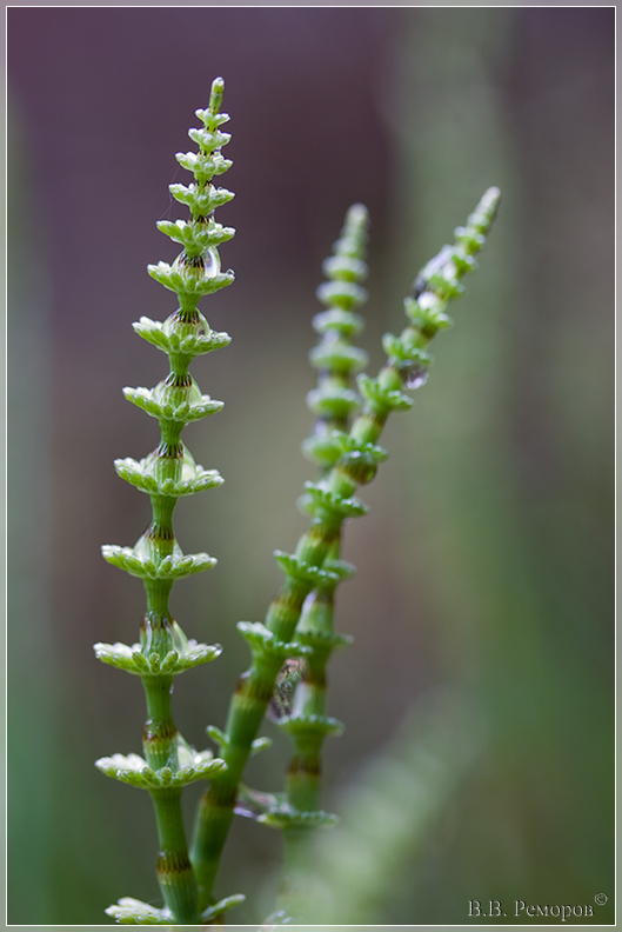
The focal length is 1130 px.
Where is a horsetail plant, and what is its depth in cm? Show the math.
Position in the image: (313, 554)
Endpoints: (195, 919), (219, 78)
Size in pixels = sqrt((219 - 195)^2 + (919 - 78)^2) = 841 px
Real size ≈ 9.1 cm
Depth = focal length * real size / size in pixels = 1130 * 9.1 / 841 = 12.2 cm
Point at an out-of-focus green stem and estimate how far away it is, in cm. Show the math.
Position in the image: (327, 530)
Endpoints: (204, 900), (492, 188)
Size in pixels = sqrt((492 - 204)^2 + (900 - 188)^2) = 768 px
Real size ≈ 8.4 cm
Depth = focal length * real size / size in pixels = 1130 * 8.4 / 768 = 12.4 cm
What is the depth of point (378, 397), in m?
0.122
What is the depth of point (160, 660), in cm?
11.1
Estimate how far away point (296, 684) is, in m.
0.136
